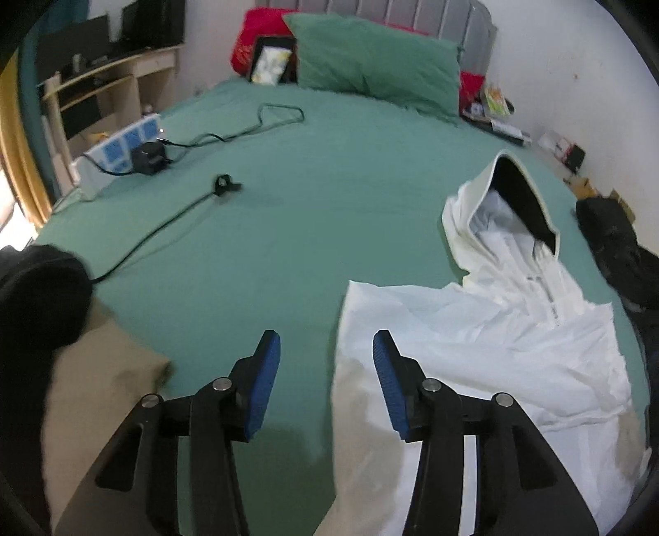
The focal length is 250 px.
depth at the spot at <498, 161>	25.8 cm.
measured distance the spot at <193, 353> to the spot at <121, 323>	7.9 cm.
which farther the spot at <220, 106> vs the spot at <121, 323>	The spot at <220, 106>.
